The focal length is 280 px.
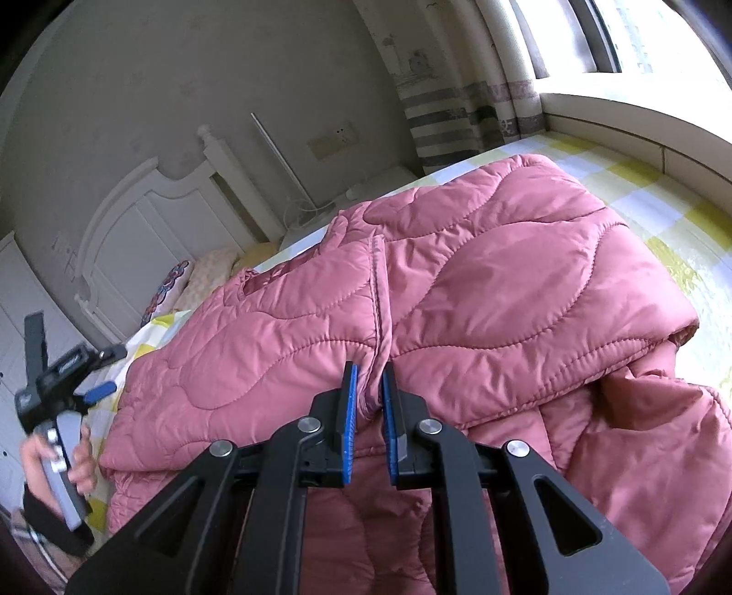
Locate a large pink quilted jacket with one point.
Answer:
[481, 293]

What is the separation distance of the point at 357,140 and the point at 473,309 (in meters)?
1.162

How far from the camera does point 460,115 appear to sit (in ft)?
2.002

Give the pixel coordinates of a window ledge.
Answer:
[641, 124]

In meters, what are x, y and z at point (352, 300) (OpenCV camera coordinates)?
(-0.009, -0.002, 0.149)

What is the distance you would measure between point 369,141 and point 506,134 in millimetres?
808

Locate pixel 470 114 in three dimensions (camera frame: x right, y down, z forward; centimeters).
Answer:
(24.1, -45.3, 53.3)

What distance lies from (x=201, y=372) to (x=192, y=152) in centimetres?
134.1

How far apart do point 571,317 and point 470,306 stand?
0.049m

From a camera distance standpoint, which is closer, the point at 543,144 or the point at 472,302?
the point at 472,302

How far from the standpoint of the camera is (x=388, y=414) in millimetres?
87

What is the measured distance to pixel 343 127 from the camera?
3.334 feet

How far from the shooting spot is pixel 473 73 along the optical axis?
1.397ft

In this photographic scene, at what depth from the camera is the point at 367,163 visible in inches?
43.79

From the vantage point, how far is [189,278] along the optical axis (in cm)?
115.6

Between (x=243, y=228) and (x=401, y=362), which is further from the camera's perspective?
(x=243, y=228)

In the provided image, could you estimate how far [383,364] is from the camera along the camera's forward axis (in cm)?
12.0

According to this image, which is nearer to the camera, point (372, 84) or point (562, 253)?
point (562, 253)

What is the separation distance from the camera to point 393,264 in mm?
172
